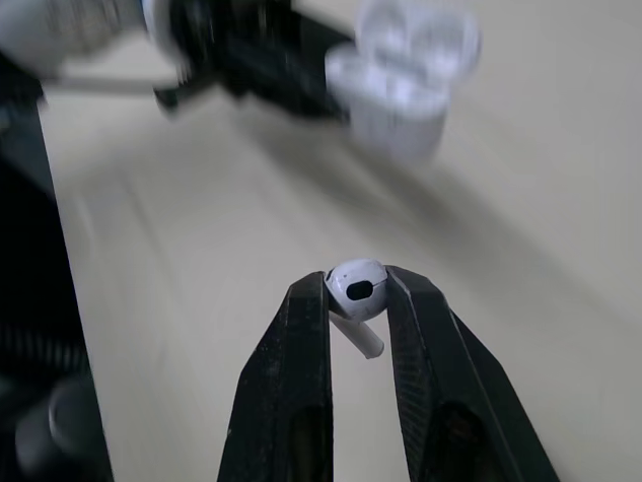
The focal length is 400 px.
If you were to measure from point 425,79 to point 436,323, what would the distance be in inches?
4.97

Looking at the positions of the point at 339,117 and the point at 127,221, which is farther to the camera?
the point at 127,221

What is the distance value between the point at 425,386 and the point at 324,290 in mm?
29

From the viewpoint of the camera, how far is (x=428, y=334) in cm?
6.9

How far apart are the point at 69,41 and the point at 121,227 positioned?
0.15 m

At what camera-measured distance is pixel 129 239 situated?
1.098ft

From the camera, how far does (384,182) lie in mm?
287

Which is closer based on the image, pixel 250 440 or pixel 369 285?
pixel 250 440

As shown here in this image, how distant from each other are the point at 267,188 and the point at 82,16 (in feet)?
0.52

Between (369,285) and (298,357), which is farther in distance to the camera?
(369,285)

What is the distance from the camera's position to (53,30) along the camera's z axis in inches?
9.46

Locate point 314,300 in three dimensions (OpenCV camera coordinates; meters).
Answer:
(-0.001, 0.012, 0.079)

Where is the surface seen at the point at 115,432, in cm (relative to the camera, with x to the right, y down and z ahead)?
(-13.0, 12.1, 24.7)

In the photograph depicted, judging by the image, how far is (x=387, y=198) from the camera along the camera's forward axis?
0.917 feet

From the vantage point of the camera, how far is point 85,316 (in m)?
0.31

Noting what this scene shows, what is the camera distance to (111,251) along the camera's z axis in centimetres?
33.5

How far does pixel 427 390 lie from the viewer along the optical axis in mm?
63

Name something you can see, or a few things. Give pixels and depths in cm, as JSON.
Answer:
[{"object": "small white earbud", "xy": [356, 291], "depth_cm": 9.3}]
